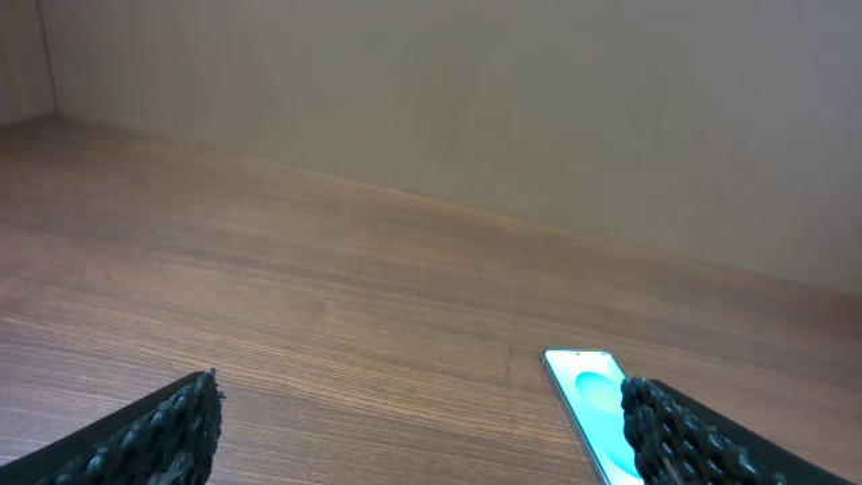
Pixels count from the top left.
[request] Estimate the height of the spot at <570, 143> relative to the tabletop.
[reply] approximately 12.4 centimeters
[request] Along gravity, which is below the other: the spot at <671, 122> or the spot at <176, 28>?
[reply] the spot at <176, 28>
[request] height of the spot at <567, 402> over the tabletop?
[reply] approximately 0.0 centimeters
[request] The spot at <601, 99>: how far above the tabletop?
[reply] approximately 18.7 centimeters
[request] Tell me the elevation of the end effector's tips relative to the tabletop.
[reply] approximately 17.1 centimeters
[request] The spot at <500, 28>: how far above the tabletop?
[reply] approximately 23.6 centimeters
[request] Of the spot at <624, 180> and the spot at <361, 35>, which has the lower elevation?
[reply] the spot at <624, 180>
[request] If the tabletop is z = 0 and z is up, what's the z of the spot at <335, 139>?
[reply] approximately 5.3 centimeters
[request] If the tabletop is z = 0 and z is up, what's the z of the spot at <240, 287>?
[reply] approximately 0.0 centimeters
